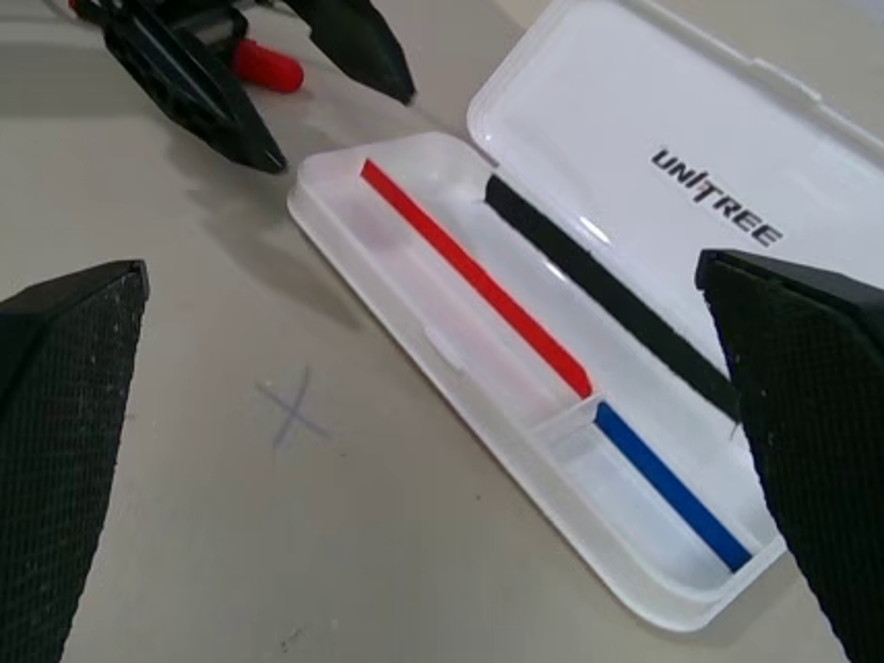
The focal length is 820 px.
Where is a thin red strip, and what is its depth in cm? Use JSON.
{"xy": [471, 279], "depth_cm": 31.1}
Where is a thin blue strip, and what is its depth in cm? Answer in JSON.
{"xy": [672, 496], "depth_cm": 25.3}
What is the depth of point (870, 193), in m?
0.268
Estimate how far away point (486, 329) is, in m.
0.292
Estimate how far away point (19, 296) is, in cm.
8.2
